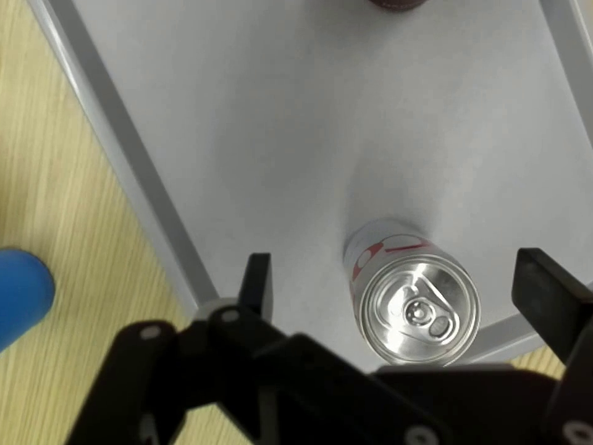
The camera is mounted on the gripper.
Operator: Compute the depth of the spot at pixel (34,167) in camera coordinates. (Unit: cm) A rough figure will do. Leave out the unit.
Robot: 31
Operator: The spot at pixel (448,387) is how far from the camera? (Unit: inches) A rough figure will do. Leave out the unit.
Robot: 4
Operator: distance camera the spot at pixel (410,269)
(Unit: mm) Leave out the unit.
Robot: 210
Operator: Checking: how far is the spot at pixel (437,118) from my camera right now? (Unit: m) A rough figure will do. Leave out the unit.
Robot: 0.29
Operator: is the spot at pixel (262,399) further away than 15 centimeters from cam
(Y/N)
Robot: N
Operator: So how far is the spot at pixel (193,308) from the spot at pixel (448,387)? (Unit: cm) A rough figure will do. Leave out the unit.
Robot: 23
